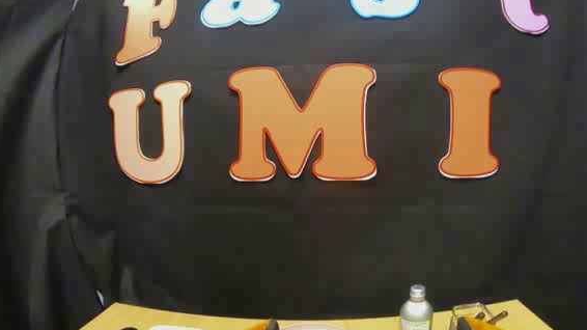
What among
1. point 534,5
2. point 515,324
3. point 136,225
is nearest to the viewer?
point 515,324

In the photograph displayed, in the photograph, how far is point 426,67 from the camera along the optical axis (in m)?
0.756

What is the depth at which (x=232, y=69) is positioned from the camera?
86.9cm

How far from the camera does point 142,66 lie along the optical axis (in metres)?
0.944

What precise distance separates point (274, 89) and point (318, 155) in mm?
220

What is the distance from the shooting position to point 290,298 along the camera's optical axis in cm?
85.8

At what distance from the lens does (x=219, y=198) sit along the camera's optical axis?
894mm

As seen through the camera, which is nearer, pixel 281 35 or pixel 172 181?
pixel 281 35

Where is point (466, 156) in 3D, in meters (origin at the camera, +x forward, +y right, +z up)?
(0.738, 0.409, 0.029)

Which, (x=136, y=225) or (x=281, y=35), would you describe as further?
(x=136, y=225)

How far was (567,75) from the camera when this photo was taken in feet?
2.169

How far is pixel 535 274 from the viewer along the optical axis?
2.258 ft

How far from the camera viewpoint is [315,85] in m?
0.814

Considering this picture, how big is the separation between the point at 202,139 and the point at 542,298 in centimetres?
106.0

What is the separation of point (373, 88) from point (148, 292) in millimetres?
993

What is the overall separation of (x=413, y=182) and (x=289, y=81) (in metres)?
0.417

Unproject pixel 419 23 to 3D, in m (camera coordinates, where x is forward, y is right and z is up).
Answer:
(0.758, 0.299, 0.424)
